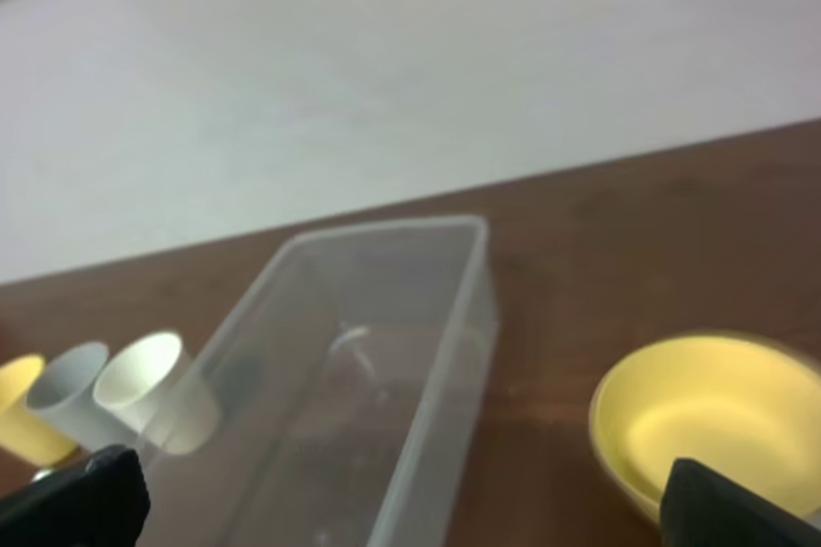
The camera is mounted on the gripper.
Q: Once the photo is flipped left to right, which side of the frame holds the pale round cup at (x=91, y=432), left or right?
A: Right
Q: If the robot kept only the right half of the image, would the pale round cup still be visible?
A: No
